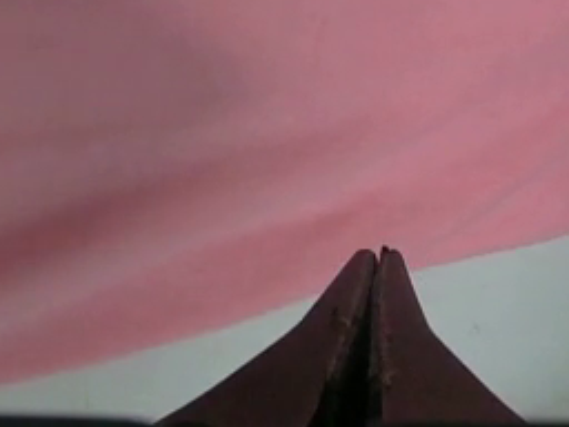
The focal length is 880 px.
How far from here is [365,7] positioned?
0.697 ft

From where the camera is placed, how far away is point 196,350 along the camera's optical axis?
25.8 centimetres

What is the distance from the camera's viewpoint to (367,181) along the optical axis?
0.831 ft

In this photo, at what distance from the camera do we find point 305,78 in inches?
8.51

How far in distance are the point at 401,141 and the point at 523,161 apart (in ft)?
0.212

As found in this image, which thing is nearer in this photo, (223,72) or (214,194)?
(223,72)

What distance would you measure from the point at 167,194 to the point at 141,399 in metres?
0.072

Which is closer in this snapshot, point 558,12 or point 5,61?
point 5,61

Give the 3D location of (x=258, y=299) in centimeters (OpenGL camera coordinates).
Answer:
(-0.7, -2.5, -25.9)

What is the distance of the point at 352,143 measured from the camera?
0.240m

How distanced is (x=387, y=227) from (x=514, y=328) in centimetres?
12.4

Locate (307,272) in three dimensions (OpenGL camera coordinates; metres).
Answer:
(0.008, -0.017, -0.264)

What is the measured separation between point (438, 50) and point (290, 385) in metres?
0.163

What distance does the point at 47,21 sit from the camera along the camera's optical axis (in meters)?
0.172

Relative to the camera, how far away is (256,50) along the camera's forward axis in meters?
0.202

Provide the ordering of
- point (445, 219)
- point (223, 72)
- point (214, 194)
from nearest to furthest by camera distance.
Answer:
point (223, 72)
point (214, 194)
point (445, 219)

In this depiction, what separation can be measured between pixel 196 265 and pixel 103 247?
0.029 meters

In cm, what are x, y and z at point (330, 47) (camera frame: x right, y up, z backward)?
(1.1, 4.1, -21.4)

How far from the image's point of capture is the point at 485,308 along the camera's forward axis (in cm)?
34.1

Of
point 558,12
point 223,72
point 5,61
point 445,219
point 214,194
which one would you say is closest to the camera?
point 5,61

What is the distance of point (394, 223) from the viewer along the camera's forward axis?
0.273 metres

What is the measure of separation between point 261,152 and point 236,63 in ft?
0.095
